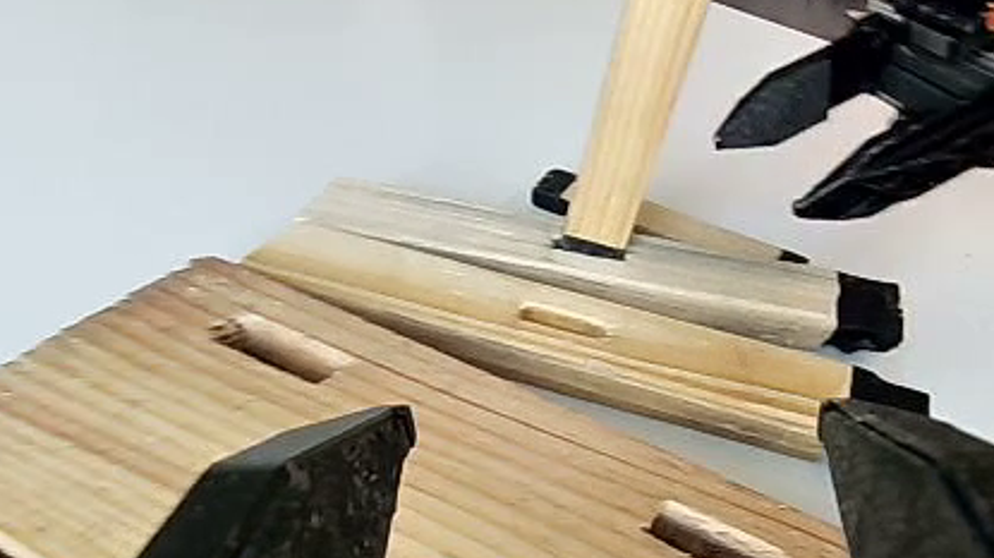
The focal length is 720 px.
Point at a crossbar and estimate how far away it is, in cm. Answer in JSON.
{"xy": [645, 82], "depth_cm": 25.0}
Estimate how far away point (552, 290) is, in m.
0.259
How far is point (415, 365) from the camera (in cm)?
21.6
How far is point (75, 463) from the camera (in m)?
0.171
